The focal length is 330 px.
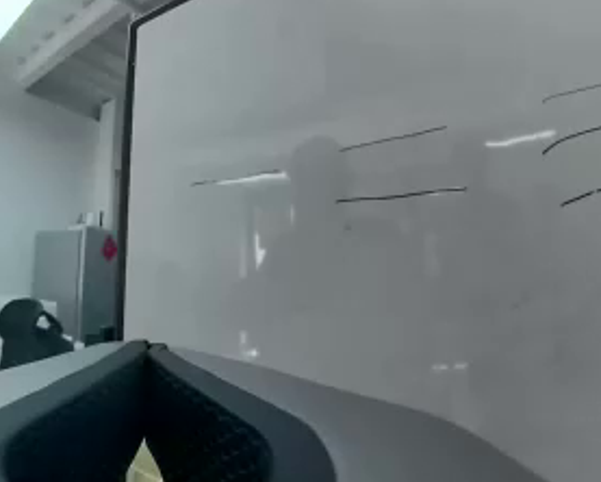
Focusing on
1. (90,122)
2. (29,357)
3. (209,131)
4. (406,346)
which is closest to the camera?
(406,346)

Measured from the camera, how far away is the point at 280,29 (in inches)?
17.28

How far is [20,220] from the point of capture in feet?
6.808

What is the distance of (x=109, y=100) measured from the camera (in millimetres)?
2860

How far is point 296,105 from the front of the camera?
1.400 feet

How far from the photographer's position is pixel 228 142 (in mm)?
447

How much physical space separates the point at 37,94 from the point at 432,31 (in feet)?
10.703

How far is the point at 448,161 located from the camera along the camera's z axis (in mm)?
381

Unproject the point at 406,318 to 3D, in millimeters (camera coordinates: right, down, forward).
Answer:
(115, 82, 381)

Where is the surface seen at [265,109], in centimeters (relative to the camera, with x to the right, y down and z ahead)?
(-3.9, -17.8, 43.6)

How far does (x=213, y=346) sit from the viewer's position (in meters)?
0.428

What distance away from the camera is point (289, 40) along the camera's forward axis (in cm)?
43.4

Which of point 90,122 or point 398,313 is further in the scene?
point 90,122

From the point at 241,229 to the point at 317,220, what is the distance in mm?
98

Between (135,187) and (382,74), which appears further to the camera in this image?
(135,187)

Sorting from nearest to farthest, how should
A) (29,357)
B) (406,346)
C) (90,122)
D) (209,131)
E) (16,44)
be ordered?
1. (406,346)
2. (209,131)
3. (29,357)
4. (16,44)
5. (90,122)

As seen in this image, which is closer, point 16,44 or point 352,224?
point 352,224

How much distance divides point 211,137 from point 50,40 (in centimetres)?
253.7

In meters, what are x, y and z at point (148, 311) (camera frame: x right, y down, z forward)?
(-0.215, 0.113, 0.455)

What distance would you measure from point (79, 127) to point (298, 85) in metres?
3.201

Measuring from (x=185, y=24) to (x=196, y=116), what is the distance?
0.644 ft

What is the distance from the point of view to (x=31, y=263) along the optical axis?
2.185 metres

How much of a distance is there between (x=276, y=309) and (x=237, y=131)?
244mm
